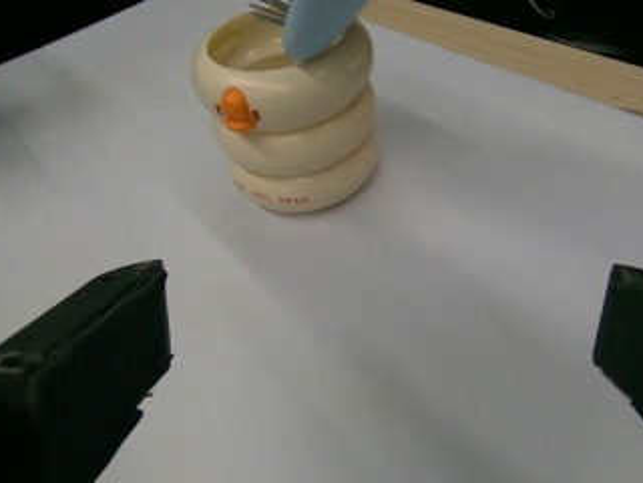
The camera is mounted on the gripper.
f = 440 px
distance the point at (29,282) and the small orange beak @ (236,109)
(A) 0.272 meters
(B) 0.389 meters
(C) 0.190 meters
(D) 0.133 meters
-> (C) 0.190 meters
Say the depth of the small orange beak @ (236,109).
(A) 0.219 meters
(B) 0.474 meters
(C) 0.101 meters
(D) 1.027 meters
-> (A) 0.219 meters
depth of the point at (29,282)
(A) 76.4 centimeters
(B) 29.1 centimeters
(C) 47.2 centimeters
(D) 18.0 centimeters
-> (B) 29.1 centimeters
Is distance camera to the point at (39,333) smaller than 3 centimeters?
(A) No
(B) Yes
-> (A) No
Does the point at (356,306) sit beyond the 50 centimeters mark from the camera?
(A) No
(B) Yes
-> (A) No
